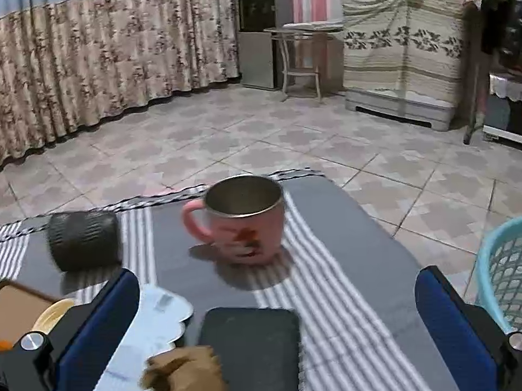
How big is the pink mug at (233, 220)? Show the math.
True size ≈ 8.8 cm
Edge pixels: (233, 176), (233, 263)
Size in the image = 263 - 176 = 87 px
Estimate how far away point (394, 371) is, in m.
0.211
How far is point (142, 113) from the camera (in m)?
2.422
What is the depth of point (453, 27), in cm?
157.0
